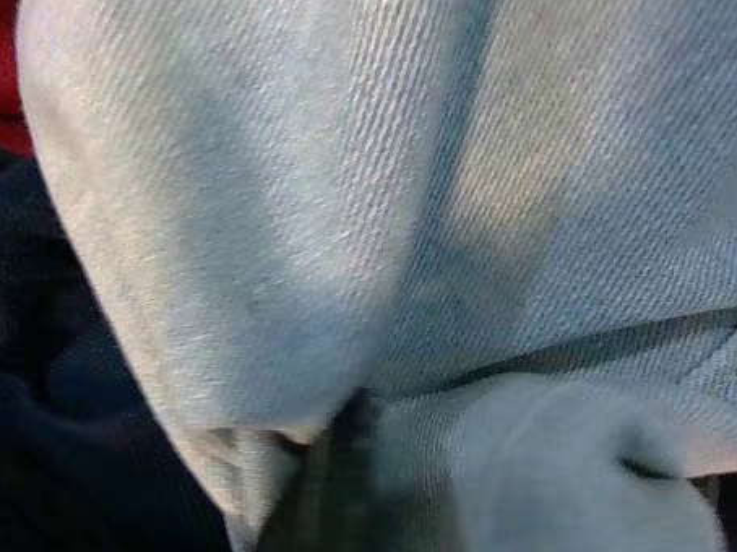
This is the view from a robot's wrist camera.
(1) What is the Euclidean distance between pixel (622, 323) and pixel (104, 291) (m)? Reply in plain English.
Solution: I'd say 0.068 meters.
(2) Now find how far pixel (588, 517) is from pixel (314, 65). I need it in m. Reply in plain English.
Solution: Roughly 0.059 meters.
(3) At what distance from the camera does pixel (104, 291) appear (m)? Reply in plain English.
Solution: Pixel (104, 291) sits about 0.082 meters away.
